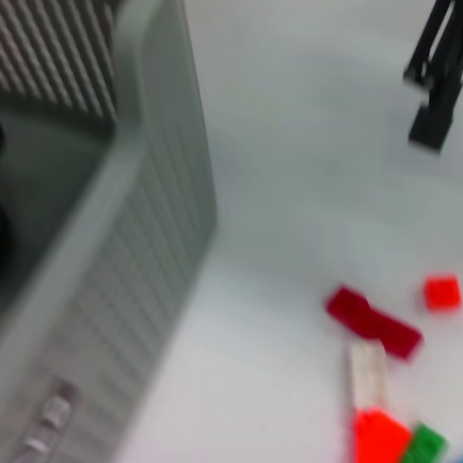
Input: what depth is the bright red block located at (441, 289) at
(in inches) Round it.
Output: Around 13 inches
